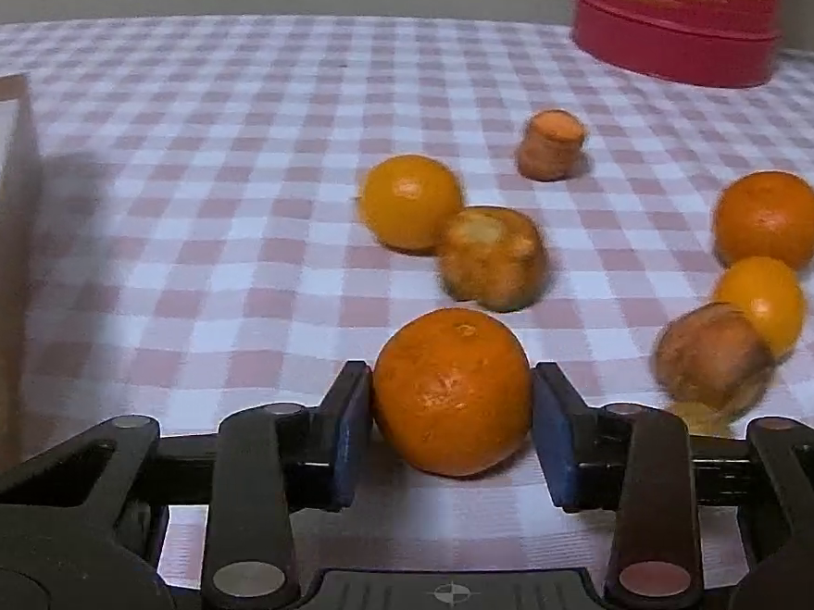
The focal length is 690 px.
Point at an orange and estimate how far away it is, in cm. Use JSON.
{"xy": [451, 393], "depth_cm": 13.7}
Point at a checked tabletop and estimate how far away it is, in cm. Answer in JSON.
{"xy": [231, 167], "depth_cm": 28.6}
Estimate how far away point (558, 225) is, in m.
0.263
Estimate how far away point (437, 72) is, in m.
0.406
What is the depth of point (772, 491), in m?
0.077
